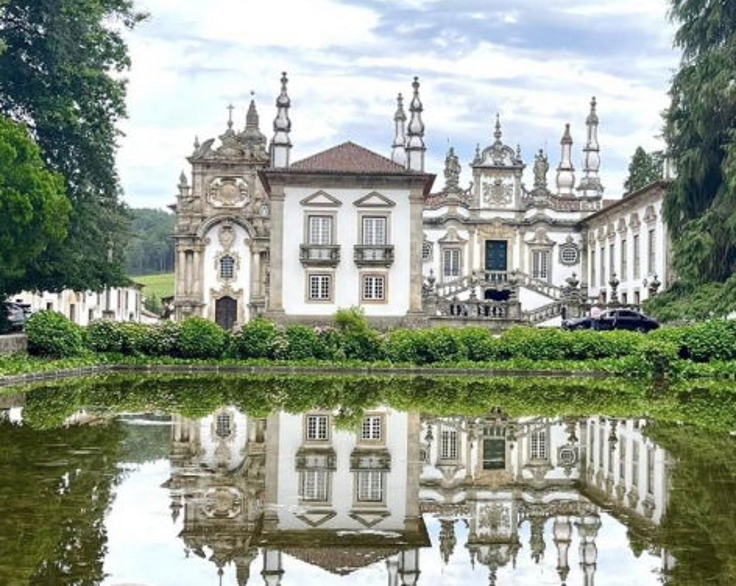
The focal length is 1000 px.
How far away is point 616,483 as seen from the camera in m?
9.19

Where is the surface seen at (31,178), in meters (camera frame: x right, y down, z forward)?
(-7.88, -2.69, 23.21)

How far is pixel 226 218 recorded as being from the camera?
161ft

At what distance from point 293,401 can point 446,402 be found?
105 inches

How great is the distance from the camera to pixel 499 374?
84.8ft

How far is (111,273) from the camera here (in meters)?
31.4

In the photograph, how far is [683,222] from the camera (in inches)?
1220

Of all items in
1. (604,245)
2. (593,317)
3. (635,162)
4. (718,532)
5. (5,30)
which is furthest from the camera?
(635,162)

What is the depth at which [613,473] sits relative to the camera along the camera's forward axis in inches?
385

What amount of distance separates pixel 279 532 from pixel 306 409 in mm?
8954

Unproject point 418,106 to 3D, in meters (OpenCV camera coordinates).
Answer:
(1.91, -7.04, 37.64)

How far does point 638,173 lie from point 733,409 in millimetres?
46809

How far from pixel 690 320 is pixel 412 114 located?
44.9ft

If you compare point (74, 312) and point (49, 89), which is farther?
point (74, 312)

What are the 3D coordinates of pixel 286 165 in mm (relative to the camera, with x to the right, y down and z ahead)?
(-2972, -4606, 36054)

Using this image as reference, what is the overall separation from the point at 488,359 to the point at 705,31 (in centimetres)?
1218

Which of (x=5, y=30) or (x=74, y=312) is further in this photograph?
(x=74, y=312)

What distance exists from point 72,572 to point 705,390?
59.1 feet

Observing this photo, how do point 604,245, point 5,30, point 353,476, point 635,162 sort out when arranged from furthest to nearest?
point 635,162
point 604,245
point 5,30
point 353,476

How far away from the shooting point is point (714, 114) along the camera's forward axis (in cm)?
2954

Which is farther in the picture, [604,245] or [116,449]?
[604,245]

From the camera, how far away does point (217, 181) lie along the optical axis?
4999 centimetres

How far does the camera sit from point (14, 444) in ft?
35.6
